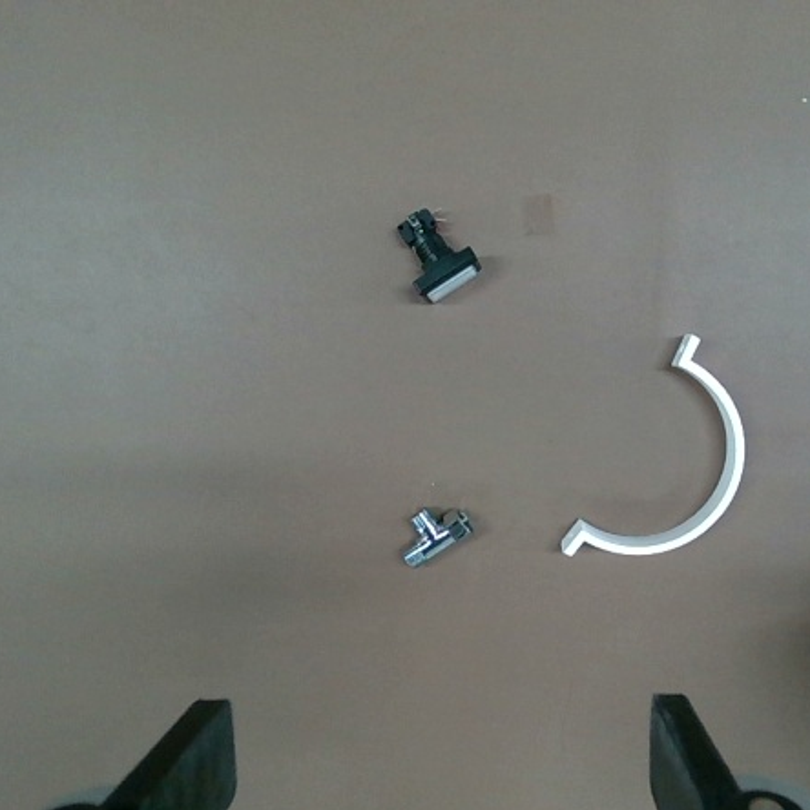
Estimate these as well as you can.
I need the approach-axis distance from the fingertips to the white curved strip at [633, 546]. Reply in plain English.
Roughly 388 millimeters.
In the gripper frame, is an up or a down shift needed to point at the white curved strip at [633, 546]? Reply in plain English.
It's down in the gripper's frame.
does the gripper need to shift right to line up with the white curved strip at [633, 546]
Yep
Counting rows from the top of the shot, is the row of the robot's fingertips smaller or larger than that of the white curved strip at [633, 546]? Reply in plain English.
The row number is larger for the robot's fingertips.
